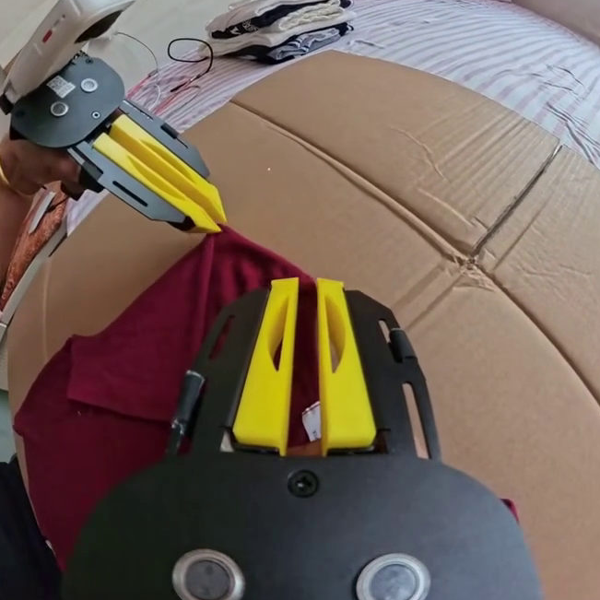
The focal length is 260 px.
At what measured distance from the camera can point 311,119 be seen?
34.0 centimetres

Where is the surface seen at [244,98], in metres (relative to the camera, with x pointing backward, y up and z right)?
(-0.436, 0.420, -0.118)

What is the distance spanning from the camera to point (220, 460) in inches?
1.99

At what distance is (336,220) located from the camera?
259mm

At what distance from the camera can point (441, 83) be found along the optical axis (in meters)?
0.30

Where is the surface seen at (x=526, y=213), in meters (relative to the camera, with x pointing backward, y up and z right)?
(-0.200, 0.087, 0.238)

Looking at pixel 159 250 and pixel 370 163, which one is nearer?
pixel 370 163

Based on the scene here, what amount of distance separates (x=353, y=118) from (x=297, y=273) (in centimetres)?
26.3

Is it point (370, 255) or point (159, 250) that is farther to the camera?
point (159, 250)

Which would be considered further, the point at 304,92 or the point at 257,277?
the point at 304,92

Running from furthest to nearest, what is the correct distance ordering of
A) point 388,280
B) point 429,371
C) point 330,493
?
1. point 388,280
2. point 429,371
3. point 330,493

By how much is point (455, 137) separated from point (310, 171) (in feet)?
0.65

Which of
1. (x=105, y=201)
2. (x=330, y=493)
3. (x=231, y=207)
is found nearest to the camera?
(x=330, y=493)

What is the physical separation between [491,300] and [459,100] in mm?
324

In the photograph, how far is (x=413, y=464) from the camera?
0.160 feet

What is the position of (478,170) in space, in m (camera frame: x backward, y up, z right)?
(-0.231, 0.144, 0.205)

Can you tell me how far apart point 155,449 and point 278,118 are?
487 mm

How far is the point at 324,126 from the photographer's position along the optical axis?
1.064 feet

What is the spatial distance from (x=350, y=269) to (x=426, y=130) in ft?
0.75

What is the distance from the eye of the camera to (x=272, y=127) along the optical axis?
1.176ft

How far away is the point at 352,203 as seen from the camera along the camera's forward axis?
0.26 meters

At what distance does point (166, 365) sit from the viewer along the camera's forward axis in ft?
0.78

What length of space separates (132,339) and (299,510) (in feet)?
0.94
